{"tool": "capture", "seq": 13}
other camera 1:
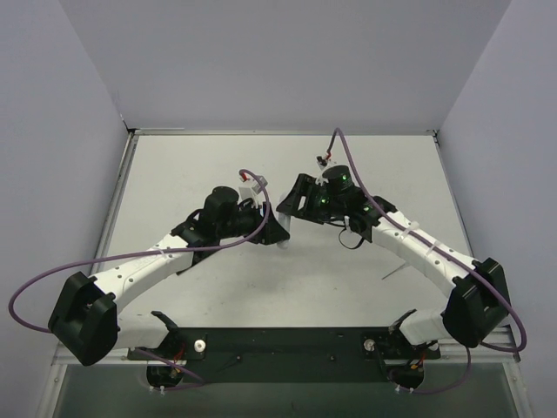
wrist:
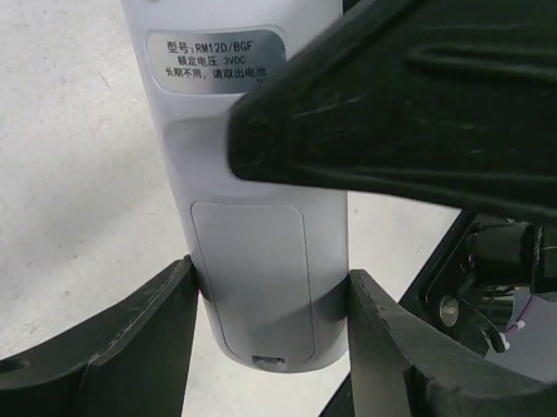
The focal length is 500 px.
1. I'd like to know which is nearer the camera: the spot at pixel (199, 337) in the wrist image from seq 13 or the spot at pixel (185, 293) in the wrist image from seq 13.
the spot at pixel (185, 293) in the wrist image from seq 13
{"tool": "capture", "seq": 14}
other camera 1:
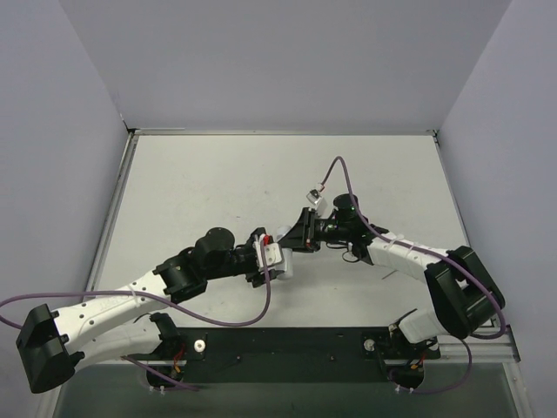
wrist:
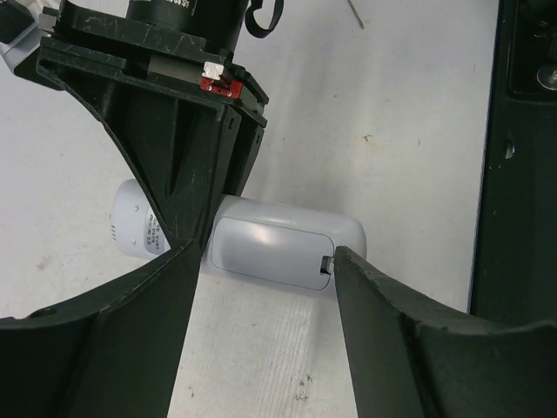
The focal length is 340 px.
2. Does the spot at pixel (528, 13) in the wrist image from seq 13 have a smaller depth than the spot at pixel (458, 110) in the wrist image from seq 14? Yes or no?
yes
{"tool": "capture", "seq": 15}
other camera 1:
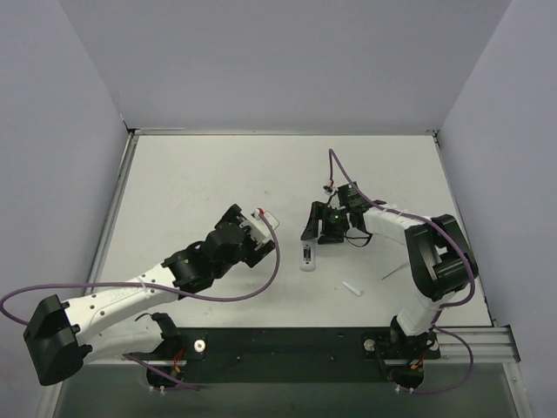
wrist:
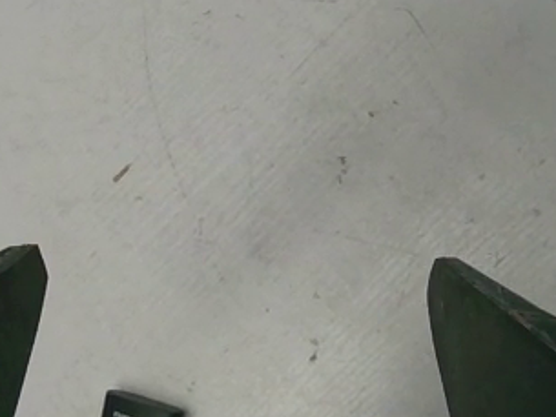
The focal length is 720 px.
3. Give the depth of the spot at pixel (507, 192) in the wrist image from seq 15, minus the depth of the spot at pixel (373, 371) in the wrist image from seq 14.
19.8 cm
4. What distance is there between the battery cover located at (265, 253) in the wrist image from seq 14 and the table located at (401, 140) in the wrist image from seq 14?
22.8 cm
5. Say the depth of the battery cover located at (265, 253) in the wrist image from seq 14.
16.5 cm
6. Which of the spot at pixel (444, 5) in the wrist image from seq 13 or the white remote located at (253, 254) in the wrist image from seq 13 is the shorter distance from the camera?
the spot at pixel (444, 5) in the wrist image from seq 13
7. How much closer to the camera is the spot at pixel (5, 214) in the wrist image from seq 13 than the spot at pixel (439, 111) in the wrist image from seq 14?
7.6 cm
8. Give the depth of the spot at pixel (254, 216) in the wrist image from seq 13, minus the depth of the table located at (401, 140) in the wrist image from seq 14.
-21.6 cm
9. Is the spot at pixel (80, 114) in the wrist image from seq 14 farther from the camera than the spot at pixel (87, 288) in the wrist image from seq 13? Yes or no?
yes
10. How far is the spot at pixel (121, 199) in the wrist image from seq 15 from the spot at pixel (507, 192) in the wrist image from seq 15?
18.1 cm
